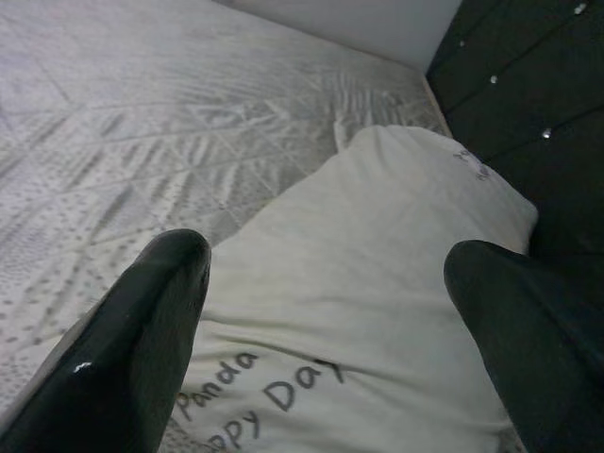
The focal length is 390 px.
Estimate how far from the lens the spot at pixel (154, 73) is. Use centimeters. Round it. 81 cm
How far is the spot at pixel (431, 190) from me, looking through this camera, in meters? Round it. 0.49 m
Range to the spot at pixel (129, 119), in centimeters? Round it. 67 cm
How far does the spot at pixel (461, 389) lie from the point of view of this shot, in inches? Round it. 13 in
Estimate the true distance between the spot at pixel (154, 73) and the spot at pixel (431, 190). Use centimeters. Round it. 64 cm
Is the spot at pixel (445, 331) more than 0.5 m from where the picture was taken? No
